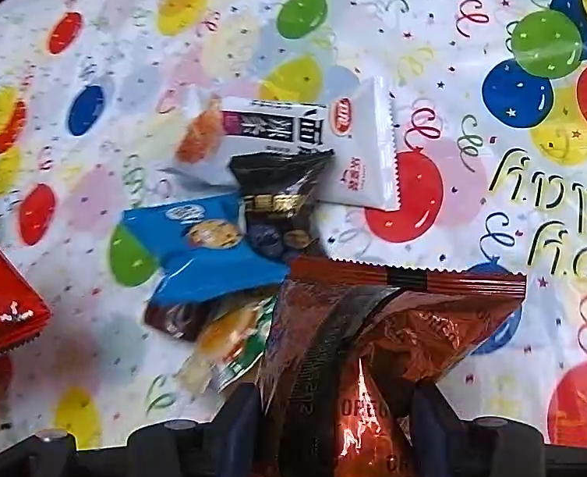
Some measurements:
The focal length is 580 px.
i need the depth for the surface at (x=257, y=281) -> about 27.9 cm
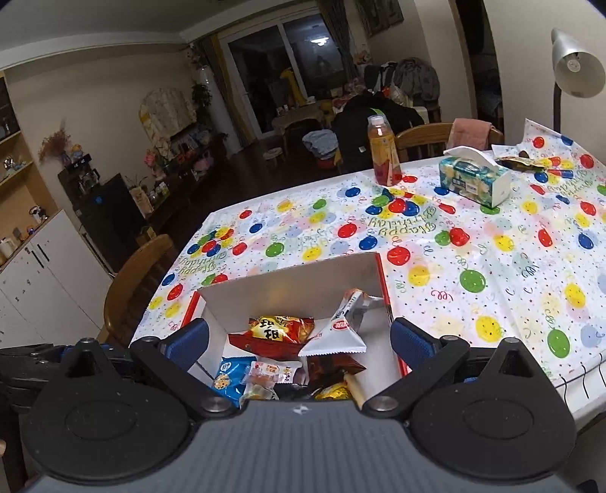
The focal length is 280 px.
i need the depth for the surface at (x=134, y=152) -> about 282.1 cm
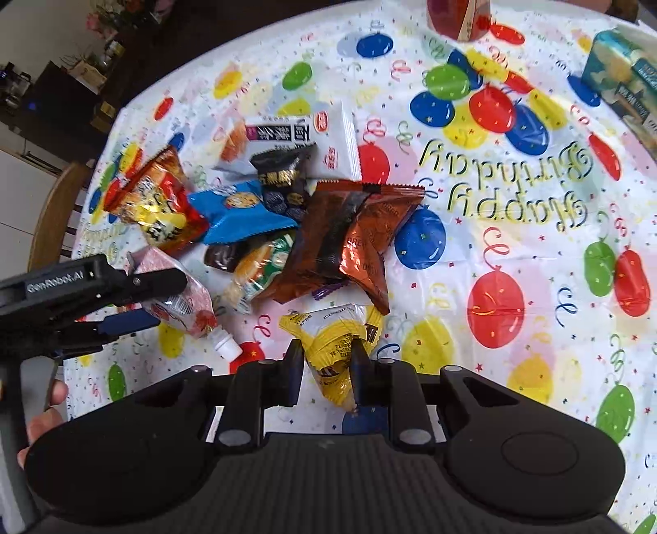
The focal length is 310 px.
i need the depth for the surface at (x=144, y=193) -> about 25.2 cm
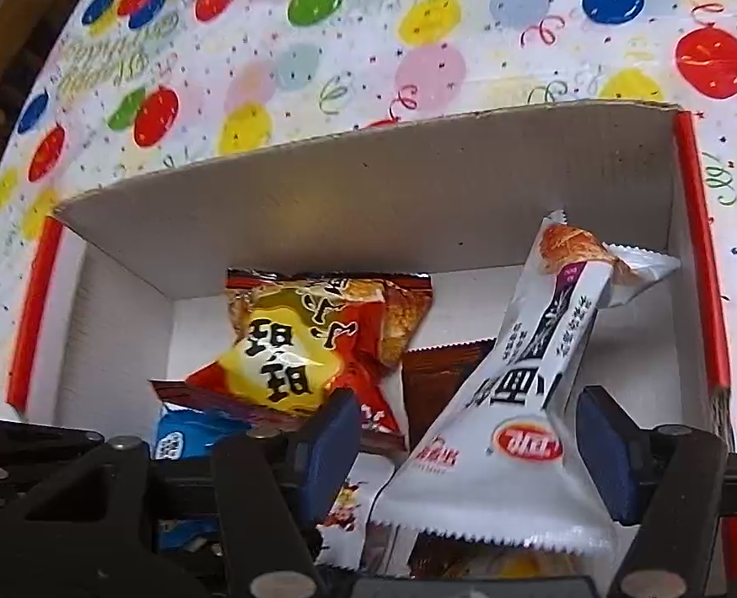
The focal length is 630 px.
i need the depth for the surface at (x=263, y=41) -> about 42.3 cm
